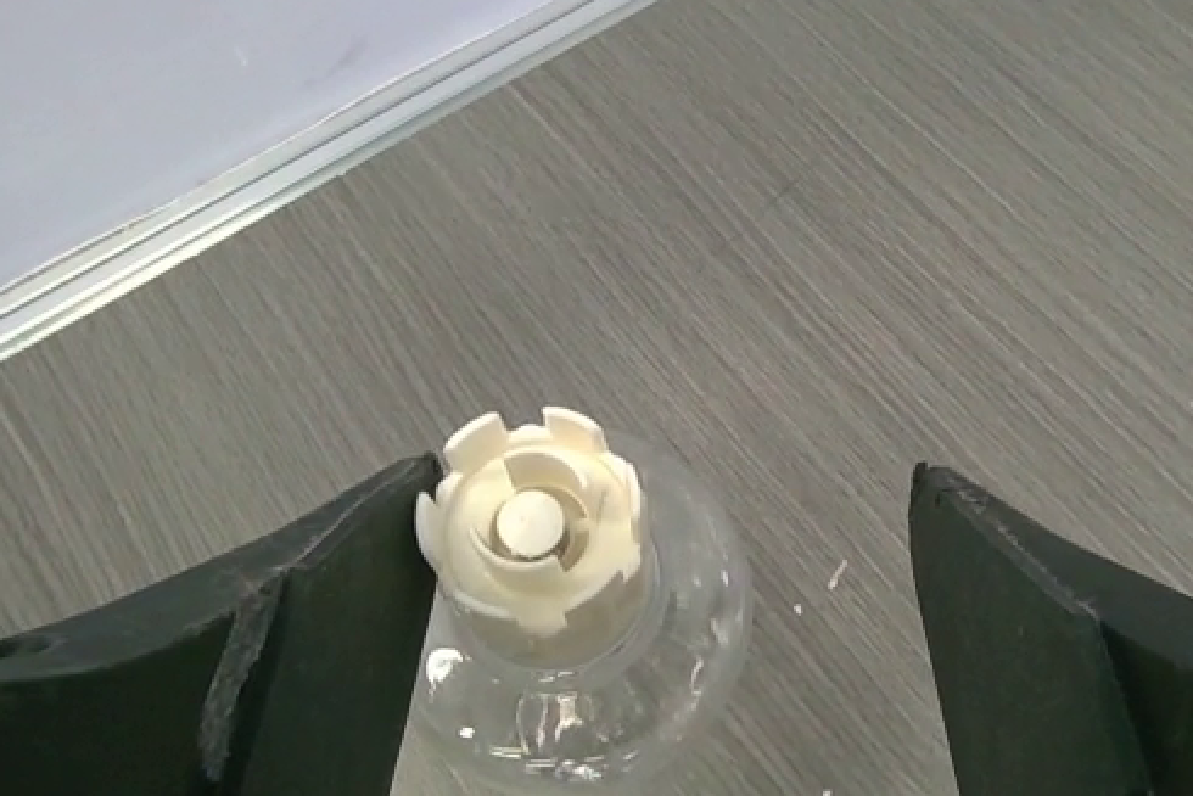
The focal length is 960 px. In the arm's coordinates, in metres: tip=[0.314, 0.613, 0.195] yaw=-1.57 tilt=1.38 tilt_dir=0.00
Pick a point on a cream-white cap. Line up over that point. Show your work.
Cream-white cap: at (531, 519)
Where the gripper would land: (674, 691)
Offset right in the picture ≈ -0.018 m
Offset up in the picture ≈ -0.015 m (measured in the arm's xy plane; from this camera angle, the point appears above the landing spot)
Picture right, in the arm's axes = (cos(yaw), sin(yaw)) = (cos(-1.57), sin(-1.57)) = (0.001, -1.000)
Picture up, in the arm's axes = (-sin(yaw), cos(yaw)) = (1.000, 0.001)
Move = offset right * picture right + offset up * picture up = -0.018 * (0.001, -1.000) + (-0.015) * (1.000, 0.001) = (-0.015, 0.018) m
Target = tip + move = (0.314, 0.613) + (-0.015, 0.018) = (0.299, 0.631) m
Distance to move = sqrt((-0.015)^2 + 0.018^2) = 0.023 m
Lined up before moving (within 0.02 m)? 0.023 >= 0.02, so no
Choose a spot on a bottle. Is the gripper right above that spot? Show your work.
Bottle: at (592, 614)
Where the gripper would land: (674, 691)
Offset right in the picture ≈ -0.010 m
Offset up in the picture ≈ -0.025 m (measured in the arm's xy plane; from this camera angle, the point appears above the landing spot)
Picture right, in the arm's axes = (cos(yaw), sin(yaw)) = (cos(-1.57), sin(-1.57)) = (0.001, -1.000)
Picture up, in the arm's axes = (-sin(yaw), cos(yaw)) = (1.000, 0.001)
Move = offset right * picture right + offset up * picture up = -0.010 * (0.001, -1.000) + (-0.025) * (1.000, 0.001) = (-0.025, 0.010) m
Target = tip + move = (0.314, 0.613) + (-0.025, 0.010) = (0.289, 0.623) m
Distance to move = sqrt((-0.025)^2 + 0.010^2) = 0.027 m
Lined up (within 0.02 m)? 0.027 >= 0.02, so no
